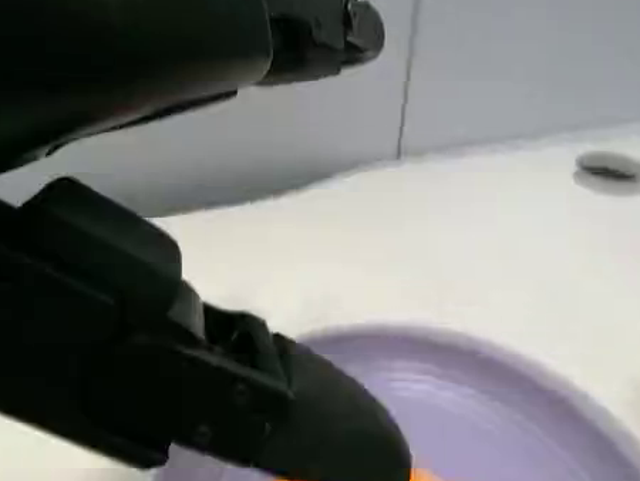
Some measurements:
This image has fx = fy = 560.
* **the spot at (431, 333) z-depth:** 28.5cm.
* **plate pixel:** (544, 423)
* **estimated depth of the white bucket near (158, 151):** Not found.
